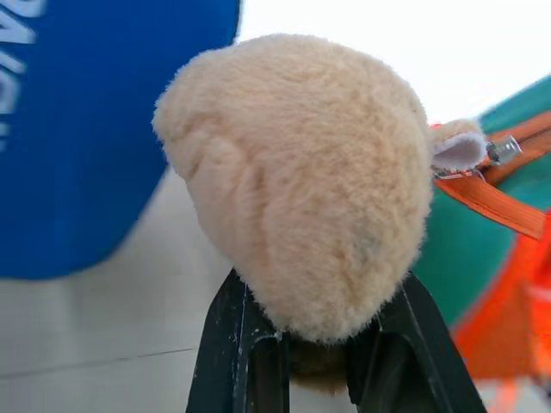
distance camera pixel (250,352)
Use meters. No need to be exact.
It's about 0.06 meters away.
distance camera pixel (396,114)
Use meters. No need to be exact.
It's about 0.06 meters away.
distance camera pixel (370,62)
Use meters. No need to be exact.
It's about 0.07 meters away.
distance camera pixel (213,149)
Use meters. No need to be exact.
It's about 0.07 meters away.
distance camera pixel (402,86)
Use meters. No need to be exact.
It's about 0.07 meters away.
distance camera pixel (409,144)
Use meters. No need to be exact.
It's about 0.06 meters away.
